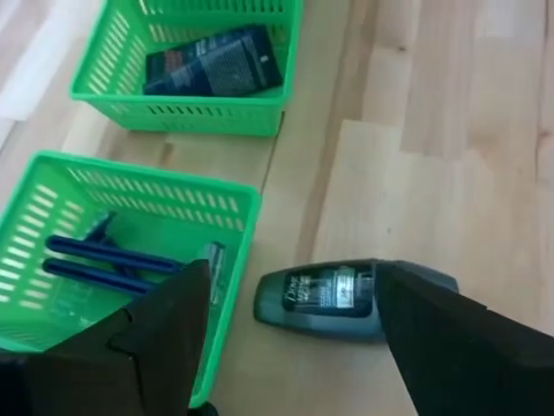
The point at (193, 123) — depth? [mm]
Approximately 265 millimeters.
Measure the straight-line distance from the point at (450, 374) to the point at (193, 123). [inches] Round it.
Roughly 9 inches in a straight line.
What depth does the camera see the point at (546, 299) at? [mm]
The depth is 224 millimeters.
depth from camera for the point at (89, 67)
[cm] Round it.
Somewhere near 26 centimeters.
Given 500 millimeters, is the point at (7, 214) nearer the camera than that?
yes
